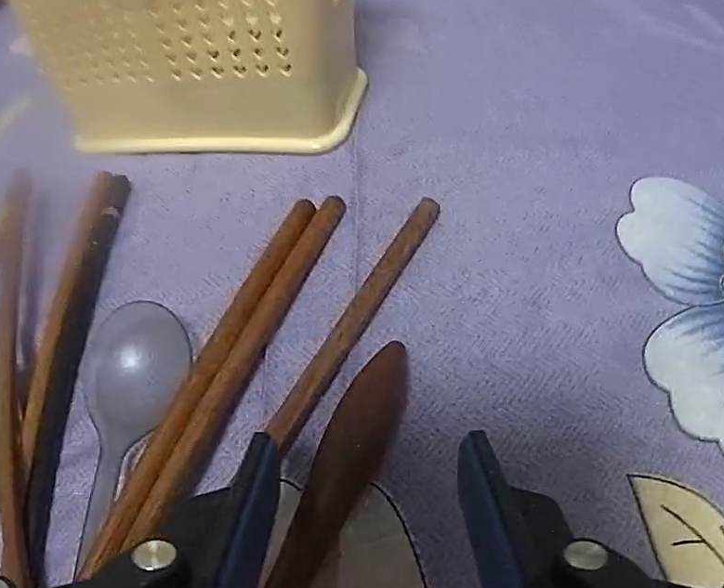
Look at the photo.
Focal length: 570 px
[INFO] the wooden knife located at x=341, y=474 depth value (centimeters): 13.8
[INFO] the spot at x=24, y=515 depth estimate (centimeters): 13.1
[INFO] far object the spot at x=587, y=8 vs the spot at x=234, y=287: spot at x=587, y=8
